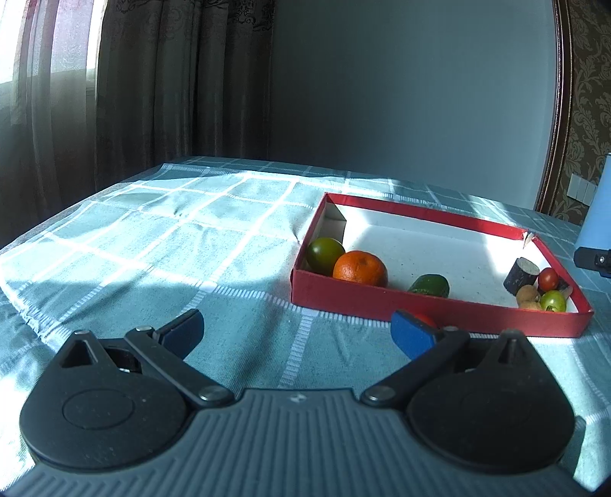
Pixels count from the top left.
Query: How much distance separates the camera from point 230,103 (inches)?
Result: 42.2 in or so.
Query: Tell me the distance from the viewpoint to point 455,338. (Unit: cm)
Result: Around 8.5 cm.
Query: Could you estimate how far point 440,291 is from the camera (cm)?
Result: About 20.1 cm from the camera.
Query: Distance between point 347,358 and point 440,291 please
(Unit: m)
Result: About 0.091 m, straight-line.
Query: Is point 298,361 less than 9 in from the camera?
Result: yes
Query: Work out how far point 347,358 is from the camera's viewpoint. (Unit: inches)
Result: Roughly 7.0 in from the viewpoint.
